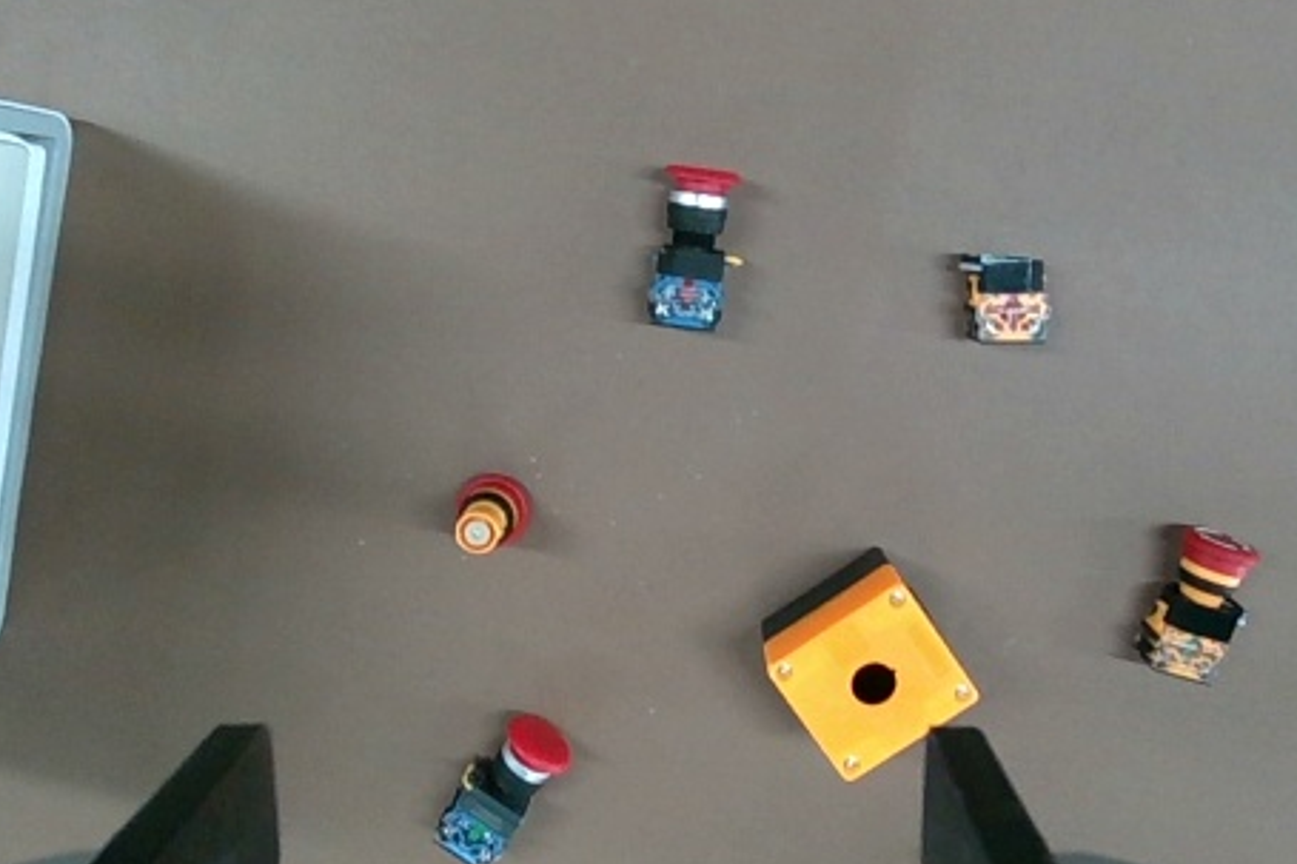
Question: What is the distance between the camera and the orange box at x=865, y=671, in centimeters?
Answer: 53.3cm

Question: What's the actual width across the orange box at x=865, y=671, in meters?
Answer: 0.076m

